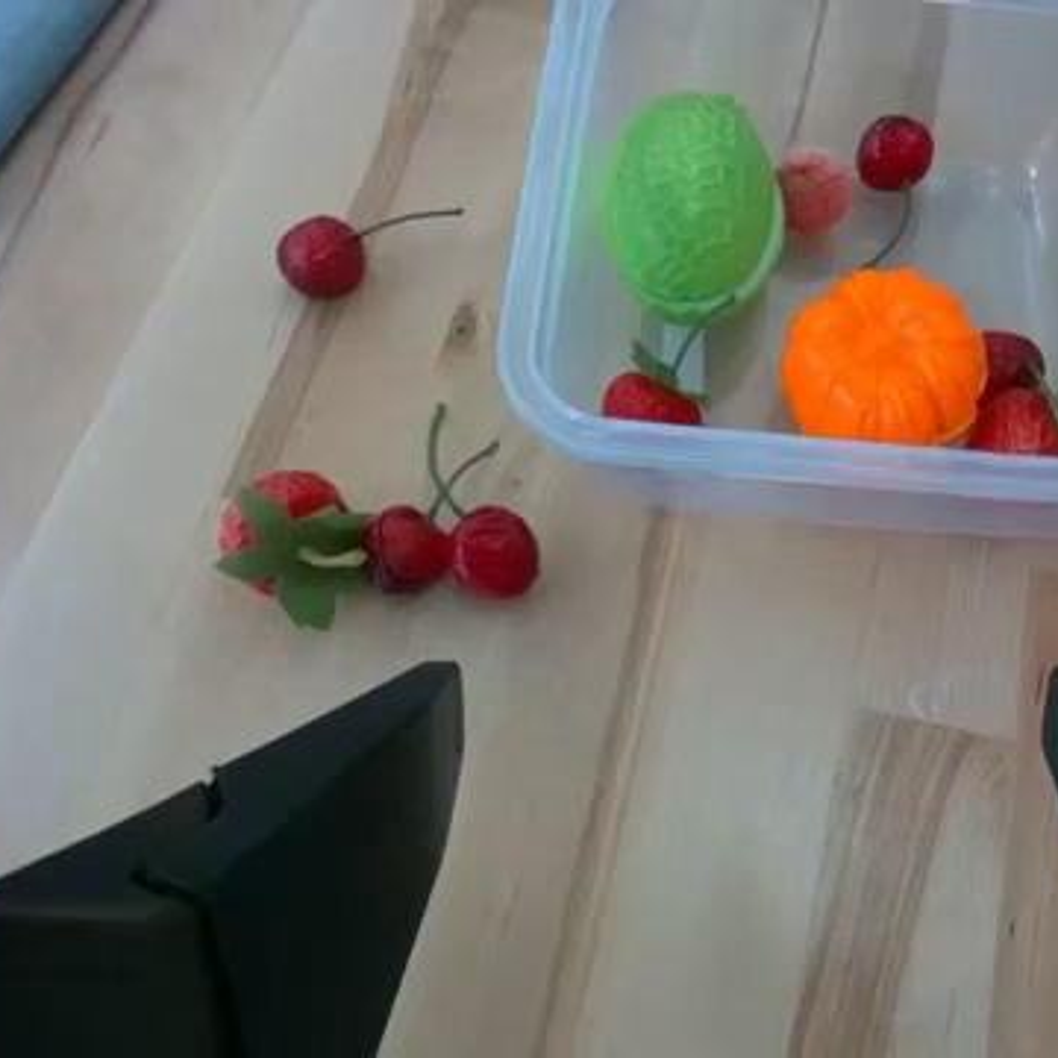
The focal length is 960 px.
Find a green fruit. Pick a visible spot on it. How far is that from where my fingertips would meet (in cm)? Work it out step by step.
Where the fingertips would meet: pixel (760, 704), depth: about 11.0 cm
Green fruit: pixel (689, 201), depth: about 24.0 cm
Forward = object depth - fingertip depth = 24.0 - 11.0 = 13.0 cm
Right of the fingertips: about -0.6 cm
Down from the fingertips: about -10.4 cm
Total distance = sqrt(forward^2 + right^2 + down^2) = sqrt(13.0^2 + (-0.6)^2 + (-10.4)^2) = 16.7 cm
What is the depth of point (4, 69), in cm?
29.8
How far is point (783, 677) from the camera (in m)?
0.244
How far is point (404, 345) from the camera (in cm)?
27.8
